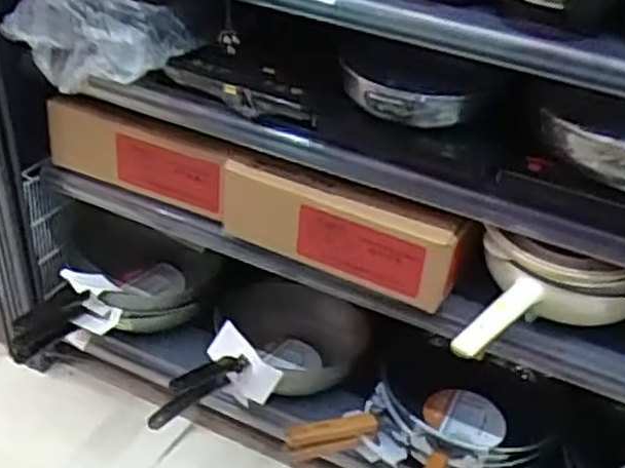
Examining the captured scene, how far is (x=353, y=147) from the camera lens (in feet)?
3.84

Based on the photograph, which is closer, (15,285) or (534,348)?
(534,348)

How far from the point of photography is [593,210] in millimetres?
1026

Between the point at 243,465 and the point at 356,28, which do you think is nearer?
the point at 356,28

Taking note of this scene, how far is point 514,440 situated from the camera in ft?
4.82

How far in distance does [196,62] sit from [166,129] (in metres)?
0.15

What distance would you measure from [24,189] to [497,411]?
1.05 meters

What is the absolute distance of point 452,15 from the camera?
39.20 inches

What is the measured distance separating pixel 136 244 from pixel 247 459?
20.76 inches

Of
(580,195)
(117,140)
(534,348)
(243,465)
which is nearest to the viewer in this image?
(580,195)

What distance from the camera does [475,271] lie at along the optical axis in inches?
46.94

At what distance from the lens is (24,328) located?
4.651 ft

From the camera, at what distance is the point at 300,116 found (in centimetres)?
119.4

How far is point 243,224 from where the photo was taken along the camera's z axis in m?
1.35

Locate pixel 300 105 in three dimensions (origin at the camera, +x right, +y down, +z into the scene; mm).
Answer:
(-18, -201, 1182)

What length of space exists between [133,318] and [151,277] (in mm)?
183

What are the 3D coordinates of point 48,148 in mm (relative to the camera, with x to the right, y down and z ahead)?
(-515, -168, 1493)

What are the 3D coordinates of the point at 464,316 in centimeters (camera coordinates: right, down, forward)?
(25.0, 13.7, 124.5)

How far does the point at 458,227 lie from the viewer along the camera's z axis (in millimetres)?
1158

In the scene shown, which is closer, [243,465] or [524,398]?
[524,398]

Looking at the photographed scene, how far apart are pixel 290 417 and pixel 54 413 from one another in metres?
0.61

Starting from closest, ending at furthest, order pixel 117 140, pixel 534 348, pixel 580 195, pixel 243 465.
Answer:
pixel 580 195 < pixel 534 348 < pixel 117 140 < pixel 243 465

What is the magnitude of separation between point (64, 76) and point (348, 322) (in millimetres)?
772
